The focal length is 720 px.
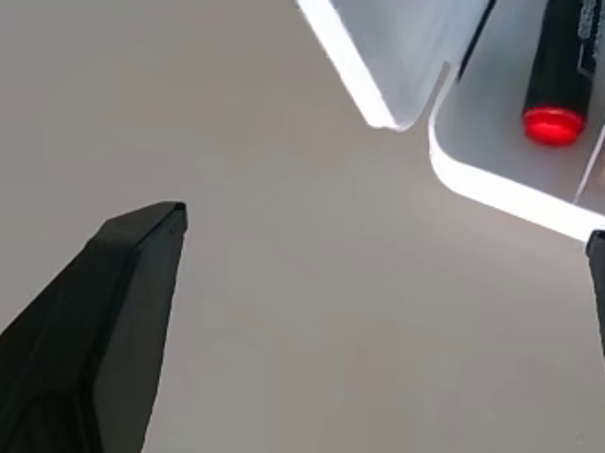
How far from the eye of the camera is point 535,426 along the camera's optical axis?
0.620ft

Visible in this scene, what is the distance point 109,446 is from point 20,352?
0.015 m

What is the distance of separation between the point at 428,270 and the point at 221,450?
0.260 feet

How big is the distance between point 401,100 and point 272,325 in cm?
7.7

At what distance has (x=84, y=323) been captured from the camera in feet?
0.281

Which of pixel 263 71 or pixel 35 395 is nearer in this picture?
pixel 35 395

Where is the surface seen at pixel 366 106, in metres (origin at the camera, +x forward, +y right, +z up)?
(0.183, 0.016, 0.031)

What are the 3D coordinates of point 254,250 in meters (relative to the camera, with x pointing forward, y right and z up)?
(0.225, -0.015, -0.008)

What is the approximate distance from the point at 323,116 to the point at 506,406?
4.15 inches

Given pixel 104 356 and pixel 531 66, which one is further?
pixel 531 66

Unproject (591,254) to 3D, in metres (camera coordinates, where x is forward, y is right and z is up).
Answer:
(0.114, 0.047, -0.005)

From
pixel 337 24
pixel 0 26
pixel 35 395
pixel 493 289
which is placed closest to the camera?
pixel 35 395

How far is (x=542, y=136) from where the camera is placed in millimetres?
203

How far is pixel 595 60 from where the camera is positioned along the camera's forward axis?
8.00 inches

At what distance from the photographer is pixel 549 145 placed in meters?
0.204

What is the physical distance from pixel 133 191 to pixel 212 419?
81mm

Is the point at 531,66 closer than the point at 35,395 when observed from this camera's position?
No

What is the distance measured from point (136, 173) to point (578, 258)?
144mm

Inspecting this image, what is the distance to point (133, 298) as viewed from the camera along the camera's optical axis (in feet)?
0.307

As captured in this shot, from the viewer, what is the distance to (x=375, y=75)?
173 mm

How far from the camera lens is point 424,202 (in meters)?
0.215

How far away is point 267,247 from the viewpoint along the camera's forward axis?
225 millimetres

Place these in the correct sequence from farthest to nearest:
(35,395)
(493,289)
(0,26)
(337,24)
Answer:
1. (0,26)
2. (493,289)
3. (337,24)
4. (35,395)
